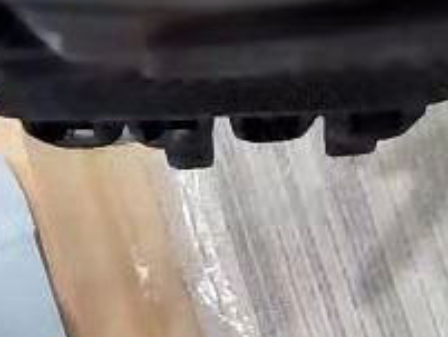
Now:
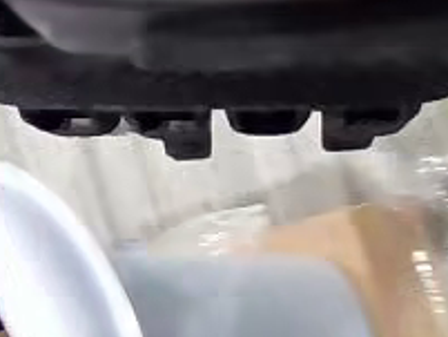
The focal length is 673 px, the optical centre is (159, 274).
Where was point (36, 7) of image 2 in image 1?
on the gripper
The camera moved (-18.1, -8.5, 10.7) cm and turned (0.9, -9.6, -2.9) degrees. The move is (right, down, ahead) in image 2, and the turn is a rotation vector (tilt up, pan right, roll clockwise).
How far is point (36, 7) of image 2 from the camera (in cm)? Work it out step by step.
Same point in image 1: it moves with the camera, so can't triangulate
Depth by eye ≈ 5.4 cm
